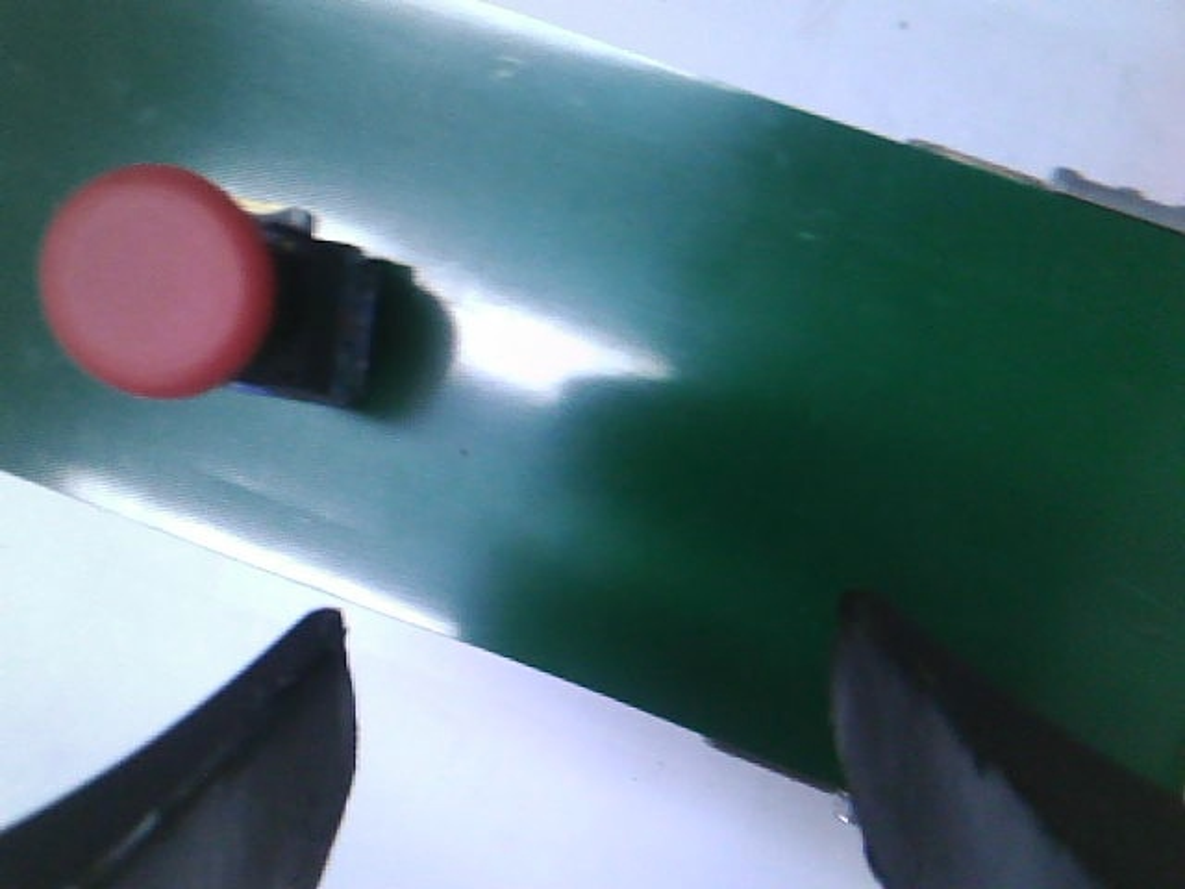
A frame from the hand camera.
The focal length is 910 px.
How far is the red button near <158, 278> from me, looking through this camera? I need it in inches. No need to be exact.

About 6 inches

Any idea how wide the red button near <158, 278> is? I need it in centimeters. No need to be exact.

About 4 centimeters

